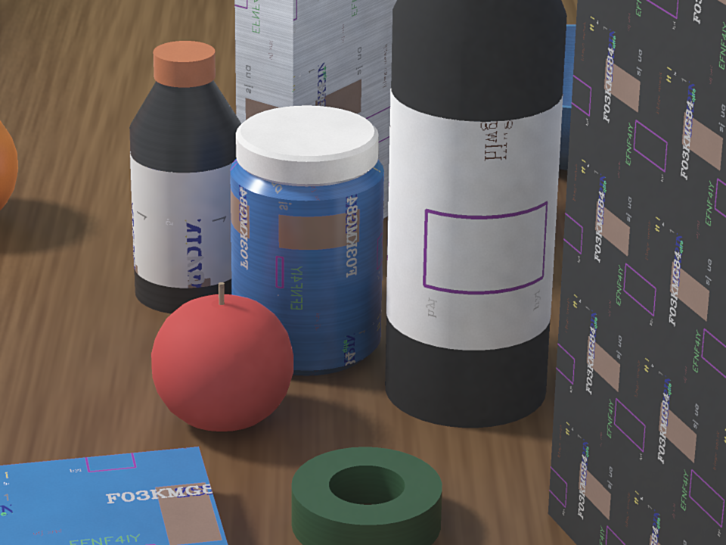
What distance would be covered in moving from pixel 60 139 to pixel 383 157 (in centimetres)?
22.3

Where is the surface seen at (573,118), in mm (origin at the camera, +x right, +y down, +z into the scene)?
(82, -60, 879)

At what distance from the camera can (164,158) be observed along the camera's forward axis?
1.091m

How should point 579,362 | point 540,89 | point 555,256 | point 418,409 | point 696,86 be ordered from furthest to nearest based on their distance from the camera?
point 555,256 > point 418,409 > point 540,89 > point 579,362 > point 696,86

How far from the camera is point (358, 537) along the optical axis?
91.8 cm

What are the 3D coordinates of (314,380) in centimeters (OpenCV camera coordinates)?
(-2.3, 5.1, 106.6)

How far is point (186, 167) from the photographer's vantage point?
1092 millimetres

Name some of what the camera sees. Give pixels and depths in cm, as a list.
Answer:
- bottle (182,180): 109.5 cm

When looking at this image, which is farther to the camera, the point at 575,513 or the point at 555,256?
the point at 555,256

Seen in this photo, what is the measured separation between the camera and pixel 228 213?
111.3 centimetres

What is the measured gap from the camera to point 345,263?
1.044 metres

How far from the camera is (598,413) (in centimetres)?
89.9

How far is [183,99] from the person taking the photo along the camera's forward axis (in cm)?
108.9

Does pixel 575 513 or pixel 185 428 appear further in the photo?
pixel 185 428

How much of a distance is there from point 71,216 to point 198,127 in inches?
6.62

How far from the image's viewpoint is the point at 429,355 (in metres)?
1.016

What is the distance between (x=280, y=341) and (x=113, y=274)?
0.191 meters

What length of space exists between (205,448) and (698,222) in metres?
0.296
